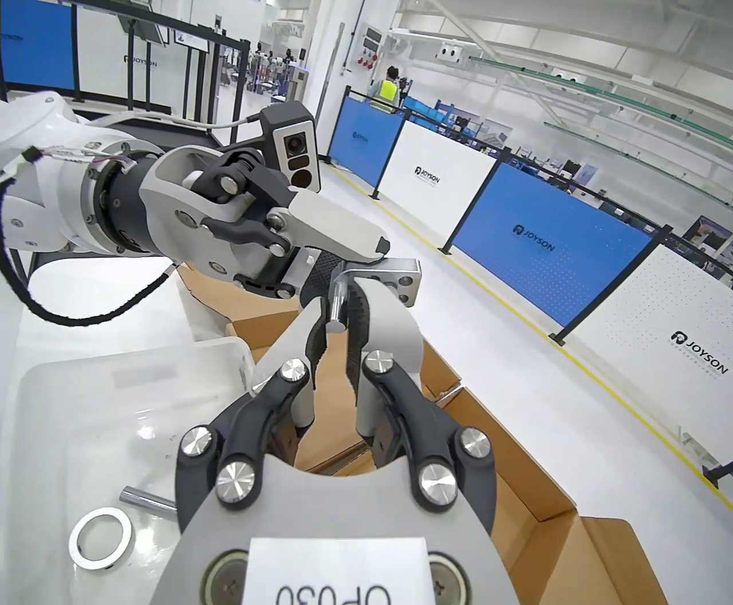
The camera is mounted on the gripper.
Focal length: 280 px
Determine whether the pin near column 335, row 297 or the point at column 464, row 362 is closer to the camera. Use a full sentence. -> In the comparison between the pin near column 335, row 297 and the point at column 464, row 362, the closer to the camera is the pin near column 335, row 297.
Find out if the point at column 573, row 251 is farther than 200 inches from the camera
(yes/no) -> no
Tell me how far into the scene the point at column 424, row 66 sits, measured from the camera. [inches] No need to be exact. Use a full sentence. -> The point at column 424, row 66 appears at a camera distance of 213 inches.
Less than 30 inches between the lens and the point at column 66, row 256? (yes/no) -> yes
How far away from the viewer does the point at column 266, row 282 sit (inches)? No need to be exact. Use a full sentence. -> The point at column 266, row 282 lies at roughly 7 inches from the camera.
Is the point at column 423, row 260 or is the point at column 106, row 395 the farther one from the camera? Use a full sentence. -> Of the point at column 423, row 260 and the point at column 106, row 395, the more remote from the camera is the point at column 423, row 260.
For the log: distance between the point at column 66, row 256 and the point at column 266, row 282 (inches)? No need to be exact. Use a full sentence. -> The actual distance between the point at column 66, row 256 and the point at column 266, row 282 is close to 19 inches.
